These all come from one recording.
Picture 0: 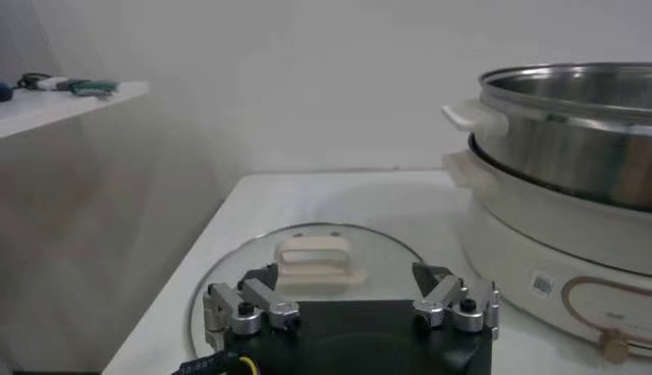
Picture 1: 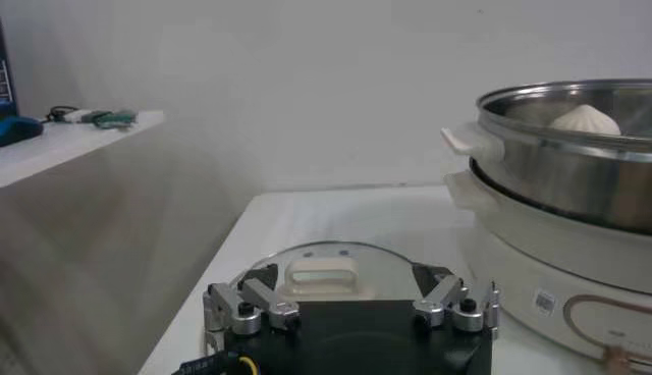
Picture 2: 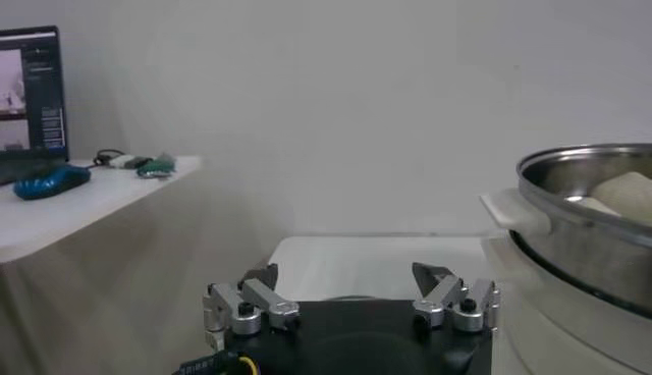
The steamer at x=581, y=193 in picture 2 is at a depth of 42.5 centimetres.
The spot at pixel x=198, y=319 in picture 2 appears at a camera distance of 87.3 centimetres.
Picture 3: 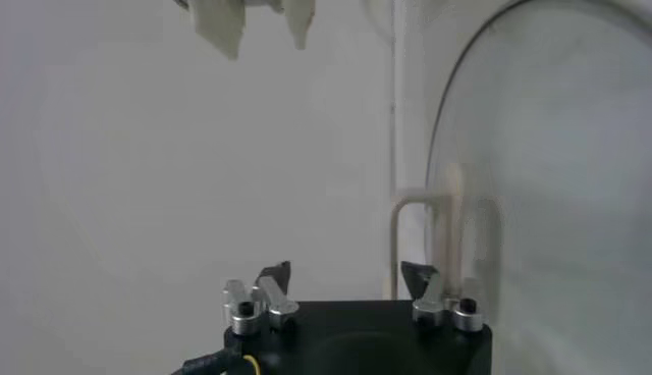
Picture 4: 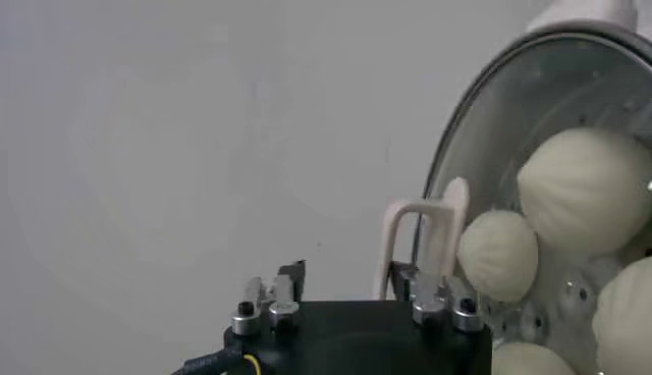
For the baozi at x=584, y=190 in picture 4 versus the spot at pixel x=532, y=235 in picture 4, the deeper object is the spot at pixel x=532, y=235 in picture 4.
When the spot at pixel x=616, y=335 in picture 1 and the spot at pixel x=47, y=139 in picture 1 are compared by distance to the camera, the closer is the spot at pixel x=616, y=335 in picture 1.
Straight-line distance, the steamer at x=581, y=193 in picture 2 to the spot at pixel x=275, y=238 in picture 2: 56.8 centimetres.
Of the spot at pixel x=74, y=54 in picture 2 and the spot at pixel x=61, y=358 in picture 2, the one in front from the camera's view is the spot at pixel x=74, y=54 in picture 2.
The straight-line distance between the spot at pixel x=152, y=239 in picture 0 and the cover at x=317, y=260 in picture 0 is 61.1 centimetres.
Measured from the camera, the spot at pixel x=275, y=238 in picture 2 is 76.2 centimetres away.
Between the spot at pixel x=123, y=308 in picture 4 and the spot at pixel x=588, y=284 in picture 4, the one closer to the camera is the spot at pixel x=588, y=284 in picture 4.
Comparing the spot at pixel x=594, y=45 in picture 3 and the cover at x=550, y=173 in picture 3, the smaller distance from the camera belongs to the spot at pixel x=594, y=45 in picture 3.
